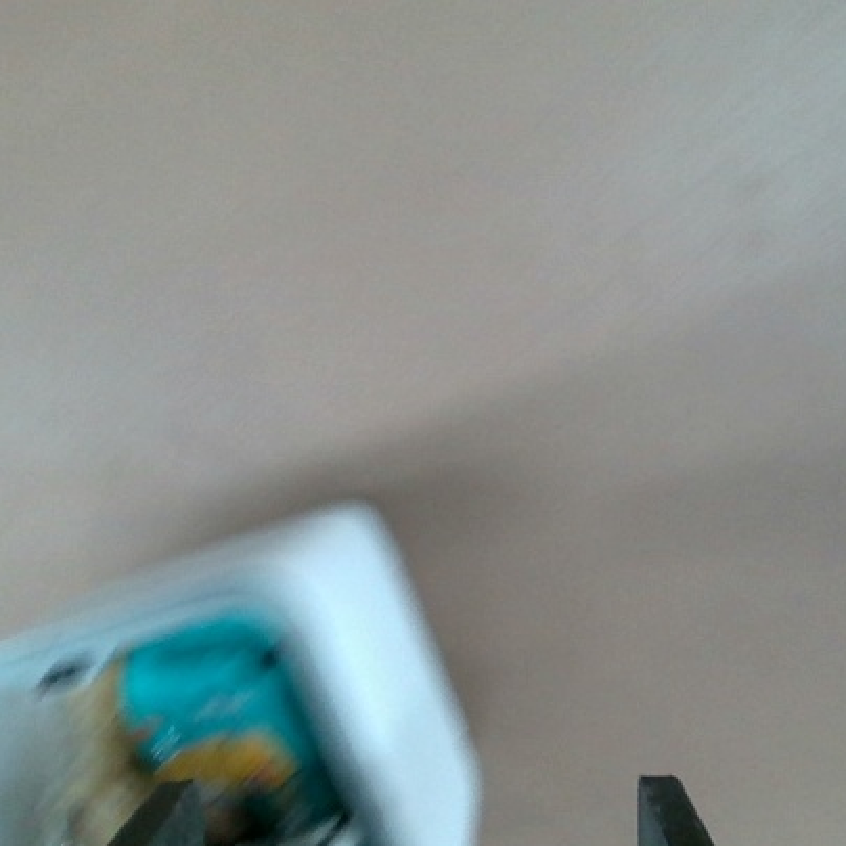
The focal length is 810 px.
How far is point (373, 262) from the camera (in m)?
0.311
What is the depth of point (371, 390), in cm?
32.1
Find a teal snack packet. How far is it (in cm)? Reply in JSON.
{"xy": [210, 708], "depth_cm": 23.2}
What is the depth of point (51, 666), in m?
0.220
